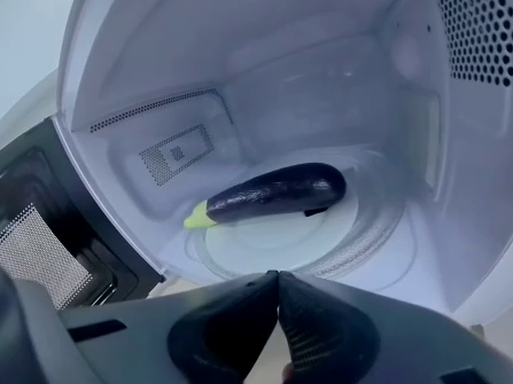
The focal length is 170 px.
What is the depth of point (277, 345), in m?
0.123
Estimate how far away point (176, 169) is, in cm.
24.3
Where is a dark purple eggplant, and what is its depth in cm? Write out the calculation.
Location: (272, 193)
Edges: (261, 175), (266, 216)
Span in pixels = √((266 − 261)² + (216 − 175)²) = 41 px
Real span ≈ 3.8 cm
Distance from the camera = focal length × real span ÷ span in pixels = 170 × 3.8 ÷ 41 = 15.8 cm
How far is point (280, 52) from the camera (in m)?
0.208
